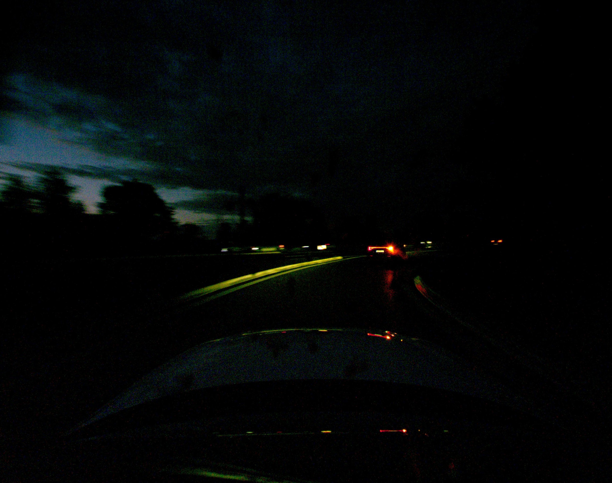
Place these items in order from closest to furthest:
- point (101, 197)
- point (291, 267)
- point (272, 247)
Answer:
point (291, 267)
point (272, 247)
point (101, 197)

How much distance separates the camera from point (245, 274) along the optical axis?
9.46 meters

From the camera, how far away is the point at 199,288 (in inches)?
262

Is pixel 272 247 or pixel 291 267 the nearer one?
pixel 291 267

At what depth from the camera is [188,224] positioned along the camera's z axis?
161 feet

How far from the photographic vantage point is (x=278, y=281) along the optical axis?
29.1ft

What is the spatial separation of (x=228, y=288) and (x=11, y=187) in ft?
147

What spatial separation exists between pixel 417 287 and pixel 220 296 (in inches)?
243

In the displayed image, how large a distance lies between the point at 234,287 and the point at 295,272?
13.3 ft

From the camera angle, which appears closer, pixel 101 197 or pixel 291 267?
pixel 291 267

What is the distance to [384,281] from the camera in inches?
351

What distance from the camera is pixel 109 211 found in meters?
35.8

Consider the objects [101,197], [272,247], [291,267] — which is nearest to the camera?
[291,267]

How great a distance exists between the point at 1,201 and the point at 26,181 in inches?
191

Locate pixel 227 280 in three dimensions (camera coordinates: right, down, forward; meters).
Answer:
(-2.95, 1.41, 8.16)

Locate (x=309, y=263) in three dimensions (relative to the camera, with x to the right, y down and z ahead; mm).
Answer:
(-28, 1488, 14767)

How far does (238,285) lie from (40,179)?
44956 mm

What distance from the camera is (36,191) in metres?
32.2

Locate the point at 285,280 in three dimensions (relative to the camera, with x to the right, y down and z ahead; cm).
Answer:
(-98, 156, 905)

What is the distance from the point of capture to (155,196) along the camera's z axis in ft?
126

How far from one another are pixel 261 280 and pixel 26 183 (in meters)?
46.1

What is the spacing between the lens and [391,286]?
788cm
